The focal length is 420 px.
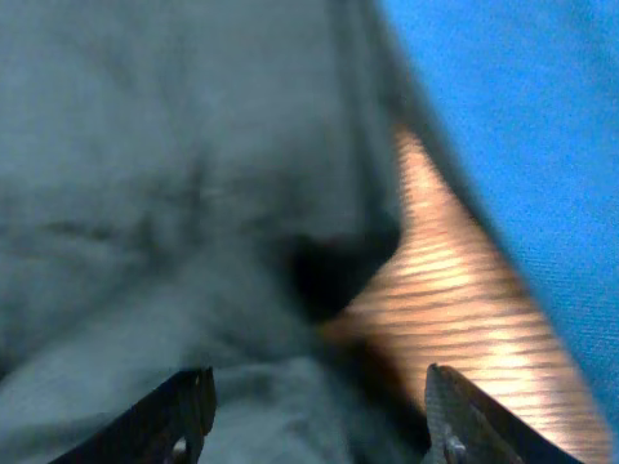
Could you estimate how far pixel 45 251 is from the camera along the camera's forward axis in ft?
0.595

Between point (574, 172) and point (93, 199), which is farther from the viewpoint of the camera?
point (93, 199)

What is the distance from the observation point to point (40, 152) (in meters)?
0.177

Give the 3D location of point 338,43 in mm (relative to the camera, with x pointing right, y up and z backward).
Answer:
(9, 57, -126)

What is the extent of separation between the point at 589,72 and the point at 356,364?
101 millimetres

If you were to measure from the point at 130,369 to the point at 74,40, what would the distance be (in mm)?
131

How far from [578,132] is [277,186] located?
8.4cm

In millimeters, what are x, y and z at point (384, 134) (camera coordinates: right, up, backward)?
(22, 29, -124)

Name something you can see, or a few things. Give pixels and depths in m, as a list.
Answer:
- dark fabric (105,193): 0.166 m

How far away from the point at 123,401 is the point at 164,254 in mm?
59

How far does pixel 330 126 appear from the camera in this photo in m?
0.130

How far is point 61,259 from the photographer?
7.04 inches

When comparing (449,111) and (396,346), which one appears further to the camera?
(396,346)

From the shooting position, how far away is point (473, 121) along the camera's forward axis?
0.342ft

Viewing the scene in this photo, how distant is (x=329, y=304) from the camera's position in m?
0.136

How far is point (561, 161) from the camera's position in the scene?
0.321 ft

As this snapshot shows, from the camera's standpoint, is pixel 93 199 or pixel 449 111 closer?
pixel 449 111

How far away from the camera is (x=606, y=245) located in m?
0.094
